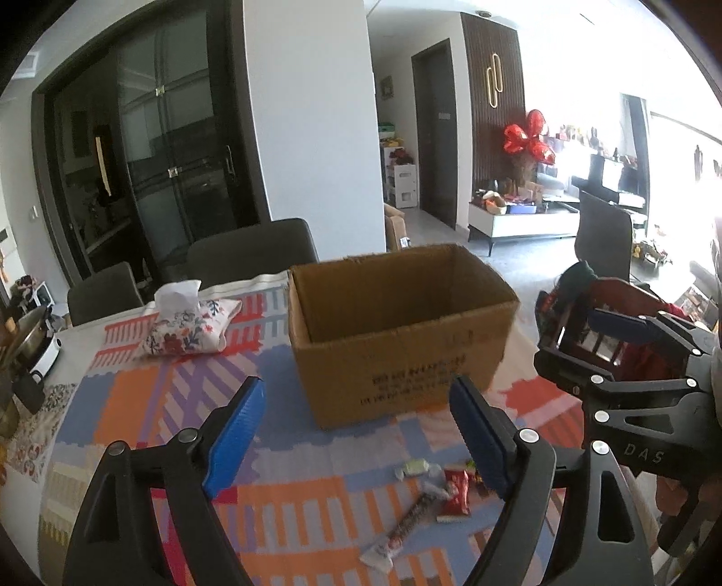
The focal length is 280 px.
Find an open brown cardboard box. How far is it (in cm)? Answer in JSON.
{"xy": [396, 332], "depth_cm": 23.1}
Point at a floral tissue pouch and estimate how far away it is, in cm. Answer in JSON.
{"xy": [189, 326], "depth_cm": 42.0}
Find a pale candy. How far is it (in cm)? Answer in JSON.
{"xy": [417, 467], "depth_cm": 25.5}
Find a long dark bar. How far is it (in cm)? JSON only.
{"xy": [401, 527], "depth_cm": 19.6}
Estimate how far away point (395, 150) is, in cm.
333.9
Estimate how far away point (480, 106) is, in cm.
175.3
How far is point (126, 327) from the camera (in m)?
0.517
